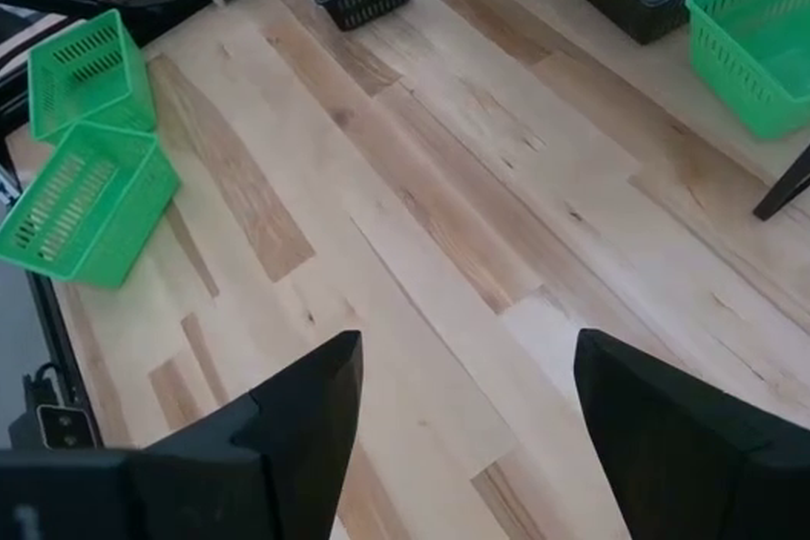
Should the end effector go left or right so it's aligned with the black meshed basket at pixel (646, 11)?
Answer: right
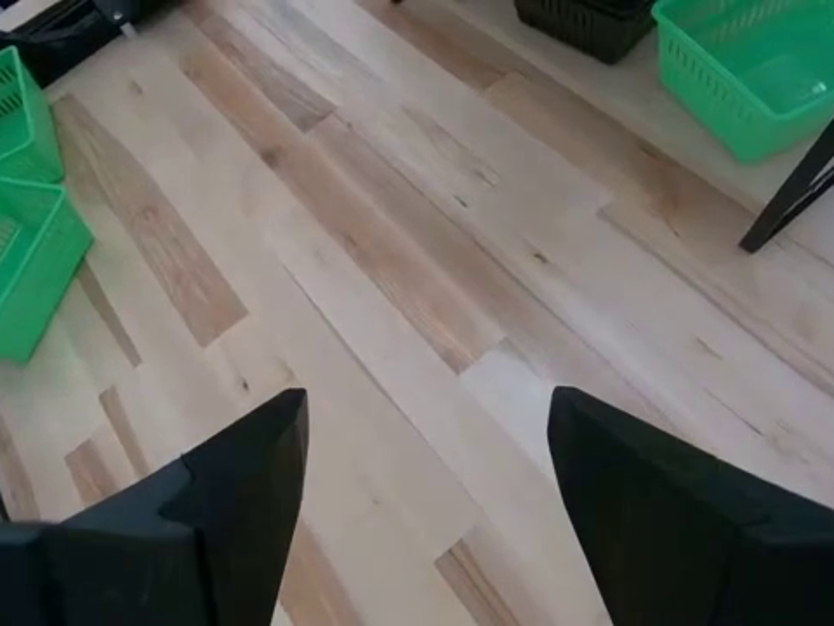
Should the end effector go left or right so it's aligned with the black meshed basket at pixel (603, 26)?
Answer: right
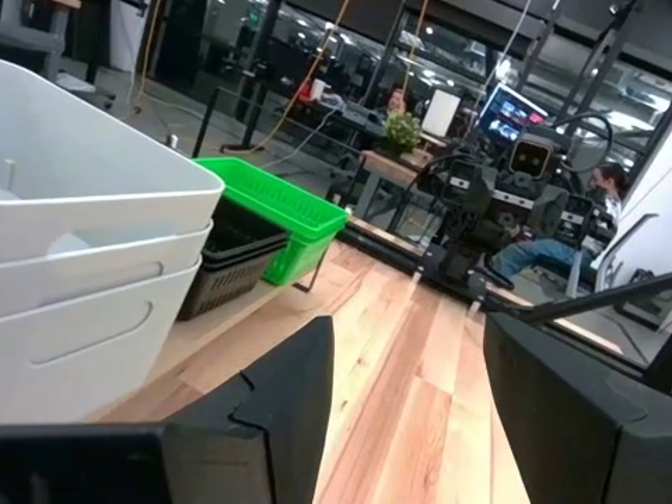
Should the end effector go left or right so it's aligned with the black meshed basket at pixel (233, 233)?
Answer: left
